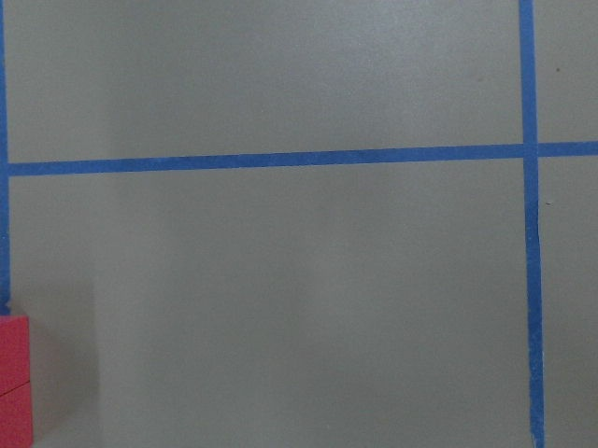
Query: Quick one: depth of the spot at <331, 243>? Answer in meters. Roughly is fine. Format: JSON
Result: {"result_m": 0.32}
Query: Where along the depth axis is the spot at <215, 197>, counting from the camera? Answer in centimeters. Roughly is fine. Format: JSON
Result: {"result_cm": 32}
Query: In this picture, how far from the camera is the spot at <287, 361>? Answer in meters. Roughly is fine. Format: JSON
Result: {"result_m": 0.32}
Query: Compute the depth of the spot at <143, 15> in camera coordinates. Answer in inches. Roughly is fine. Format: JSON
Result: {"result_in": 13}
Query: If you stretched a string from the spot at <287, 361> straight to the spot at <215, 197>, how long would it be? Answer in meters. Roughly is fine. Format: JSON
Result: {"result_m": 0.13}
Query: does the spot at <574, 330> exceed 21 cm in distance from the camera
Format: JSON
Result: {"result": true}
